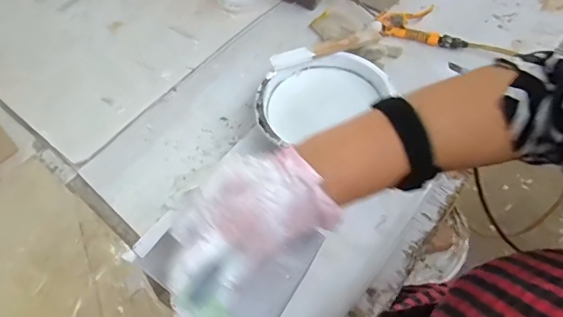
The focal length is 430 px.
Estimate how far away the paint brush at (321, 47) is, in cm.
74.6
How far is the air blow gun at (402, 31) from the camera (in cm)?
89.3
